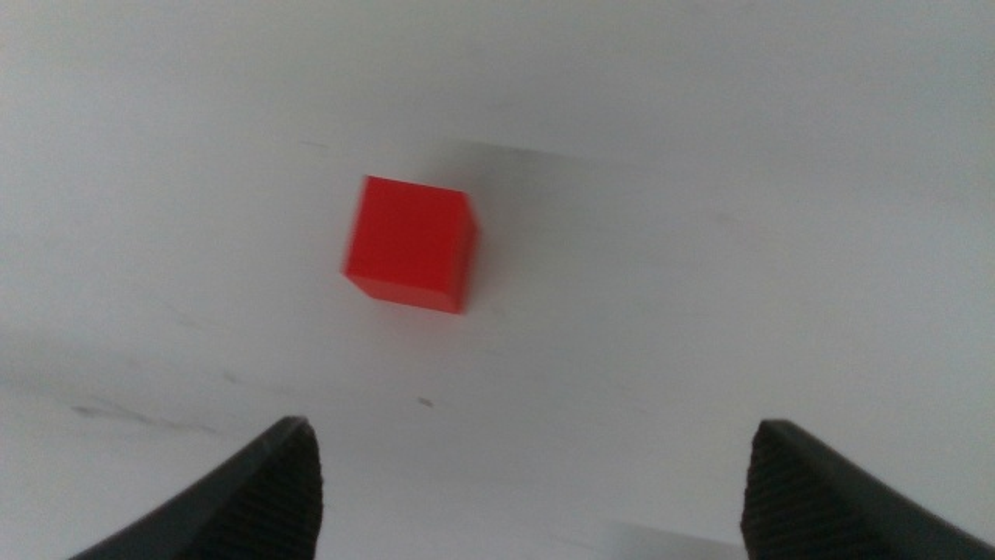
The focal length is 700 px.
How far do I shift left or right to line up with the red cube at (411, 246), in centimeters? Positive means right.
-5
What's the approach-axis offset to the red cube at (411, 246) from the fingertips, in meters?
0.21
